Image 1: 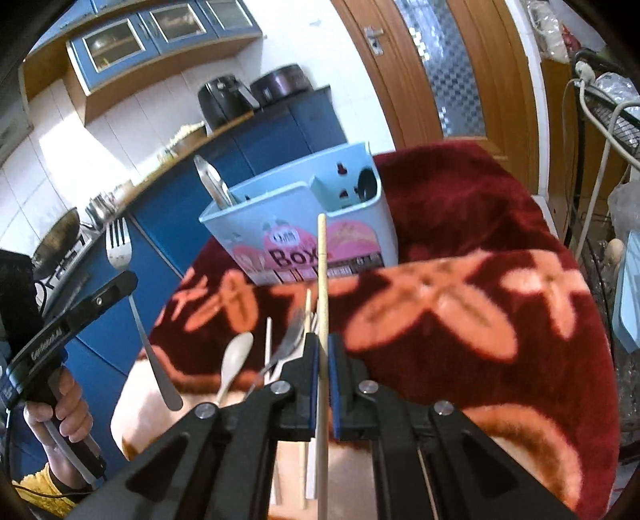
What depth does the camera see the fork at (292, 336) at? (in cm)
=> 21.5cm
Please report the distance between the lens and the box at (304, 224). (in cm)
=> 21.4cm
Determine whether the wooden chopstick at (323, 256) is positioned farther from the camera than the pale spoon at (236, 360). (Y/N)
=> N
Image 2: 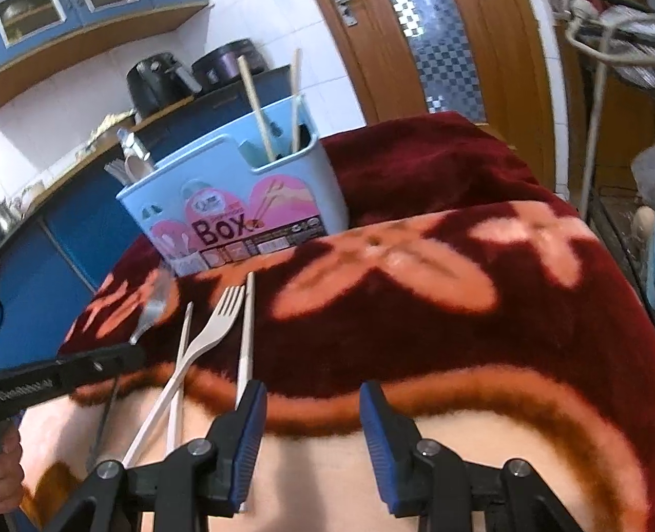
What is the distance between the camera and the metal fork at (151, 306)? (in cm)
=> 26.4cm
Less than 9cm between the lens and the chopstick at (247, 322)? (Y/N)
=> N
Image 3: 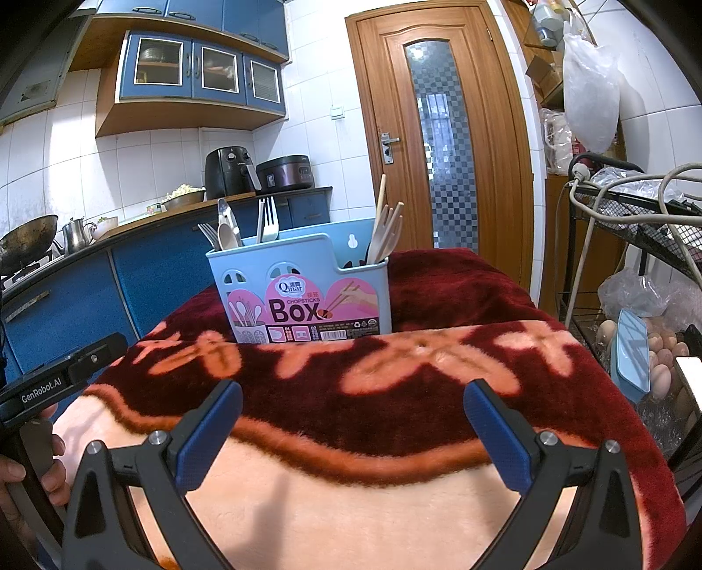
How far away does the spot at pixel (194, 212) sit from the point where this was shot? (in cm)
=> 71.5cm
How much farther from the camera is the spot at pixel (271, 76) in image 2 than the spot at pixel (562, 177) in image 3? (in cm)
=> 50.9cm
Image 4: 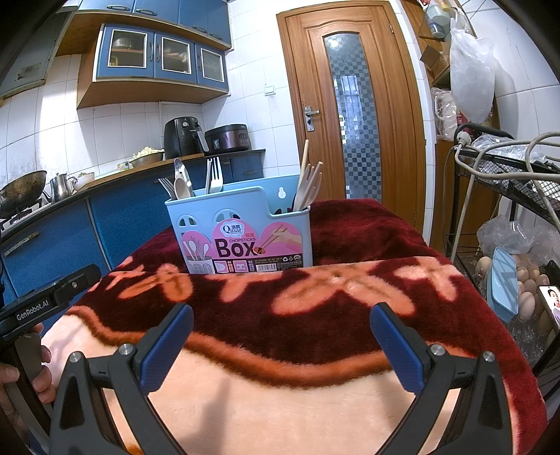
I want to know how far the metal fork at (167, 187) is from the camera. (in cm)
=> 27.8cm
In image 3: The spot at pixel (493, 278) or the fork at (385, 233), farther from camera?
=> the spot at pixel (493, 278)
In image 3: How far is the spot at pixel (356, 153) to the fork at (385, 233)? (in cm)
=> 136.1cm
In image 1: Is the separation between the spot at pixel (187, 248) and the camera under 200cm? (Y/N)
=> Y
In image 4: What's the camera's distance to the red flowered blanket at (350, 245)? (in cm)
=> 31.7cm
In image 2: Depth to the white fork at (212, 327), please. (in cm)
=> 20.3cm
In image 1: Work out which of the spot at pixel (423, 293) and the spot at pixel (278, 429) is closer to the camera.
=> the spot at pixel (278, 429)
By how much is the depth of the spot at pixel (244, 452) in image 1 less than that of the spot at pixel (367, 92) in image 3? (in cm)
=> 109.1cm
